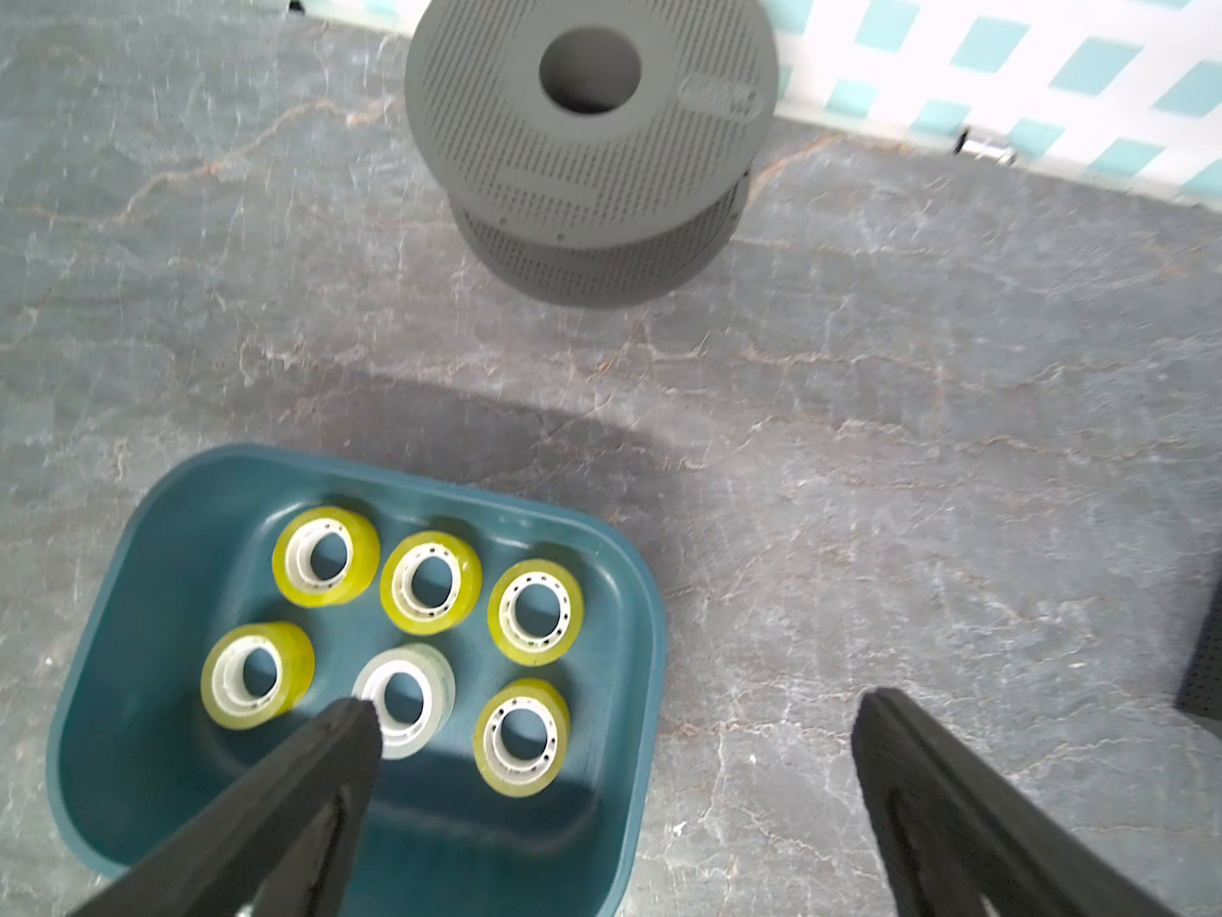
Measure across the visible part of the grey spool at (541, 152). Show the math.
Physical span ≈ 17.2 cm
Edge pixels: (421, 152), (756, 152)
Apparent span = 756 − 421 = 335 px
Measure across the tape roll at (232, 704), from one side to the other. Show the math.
Physical span ≈ 4.6 cm
Edge pixels: (237, 629), (276, 716)
Apparent span = √((276 − 237)² + (716 − 629)²) = 95 px
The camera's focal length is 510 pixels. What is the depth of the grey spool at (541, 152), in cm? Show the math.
Distance = focal length × physical span ÷ apparent span = 510 × 17.2 ÷ 335 = 26.2 cm
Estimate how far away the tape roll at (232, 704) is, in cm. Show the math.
Distance = focal length × physical span ÷ apparent span = 510 × 4.6 ÷ 95 = 24.7 cm
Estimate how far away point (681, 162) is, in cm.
25.9
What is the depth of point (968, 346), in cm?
30.4
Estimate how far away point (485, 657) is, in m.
0.273
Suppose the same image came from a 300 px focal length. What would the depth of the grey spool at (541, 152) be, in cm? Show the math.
Distance = focal length × physical span ÷ apparent span = 300 × 17.2 ÷ 335 = 15.4 cm
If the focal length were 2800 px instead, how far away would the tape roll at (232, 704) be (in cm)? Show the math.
Distance = focal length × physical span ÷ apparent span = 2800 × 4.6 ÷ 95 = 135.6 cm
